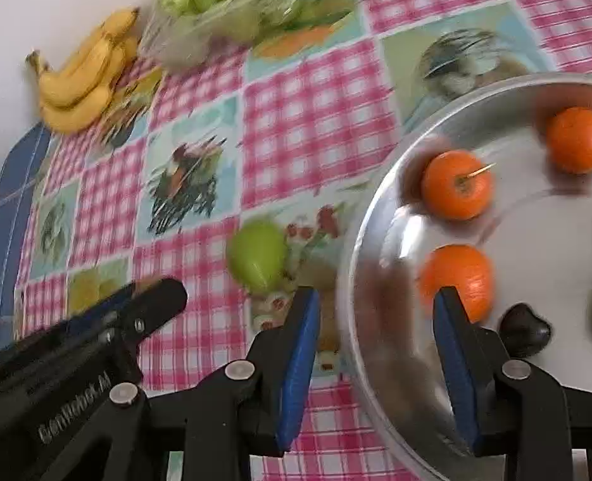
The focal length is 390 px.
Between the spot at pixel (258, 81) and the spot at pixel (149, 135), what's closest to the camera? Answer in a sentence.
Between the spot at pixel (258, 81) and the spot at pixel (149, 135), the one more in the foreground is the spot at pixel (258, 81).
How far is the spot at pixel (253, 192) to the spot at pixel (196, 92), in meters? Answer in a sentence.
The spot at pixel (253, 192) and the spot at pixel (196, 92) are 0.15 meters apart.
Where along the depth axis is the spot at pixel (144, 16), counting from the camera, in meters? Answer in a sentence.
The image puts the spot at pixel (144, 16) at a depth of 0.45 meters.
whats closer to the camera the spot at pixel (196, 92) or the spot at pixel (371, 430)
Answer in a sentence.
Comparing the spot at pixel (196, 92) and the spot at pixel (371, 430), the smaller distance from the camera belongs to the spot at pixel (371, 430).
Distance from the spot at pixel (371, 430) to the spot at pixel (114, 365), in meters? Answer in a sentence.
The distance from the spot at pixel (114, 365) to the spot at pixel (371, 430) is 0.14 meters.
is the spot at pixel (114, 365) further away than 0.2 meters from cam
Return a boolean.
False
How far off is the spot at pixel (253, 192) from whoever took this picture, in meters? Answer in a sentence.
From where the picture was taken, the spot at pixel (253, 192) is about 0.28 meters away.
